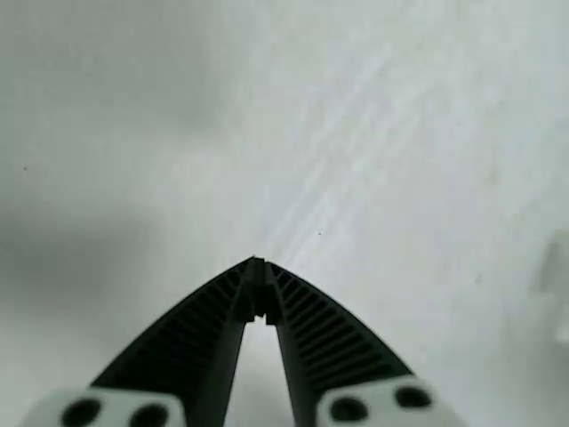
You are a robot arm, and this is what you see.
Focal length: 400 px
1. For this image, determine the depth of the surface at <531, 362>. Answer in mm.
197mm
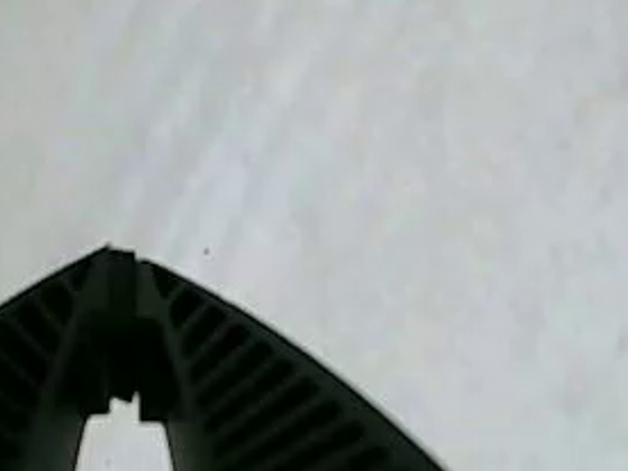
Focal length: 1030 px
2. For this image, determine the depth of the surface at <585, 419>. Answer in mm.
200mm
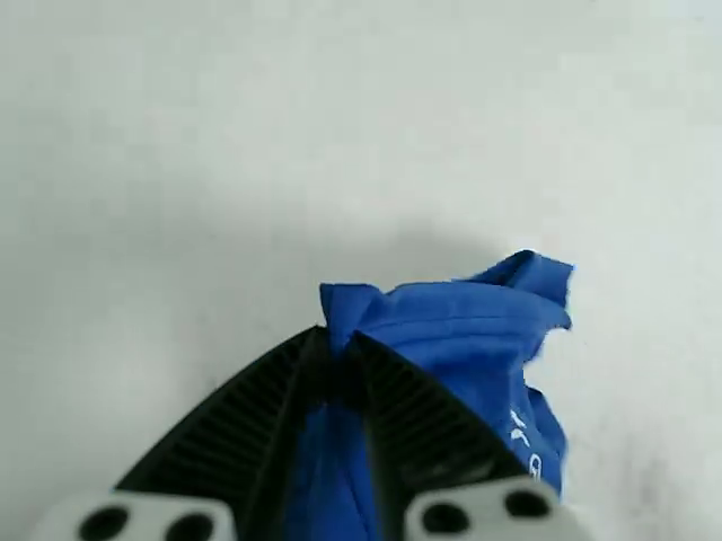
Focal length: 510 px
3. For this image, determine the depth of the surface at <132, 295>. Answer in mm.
300mm
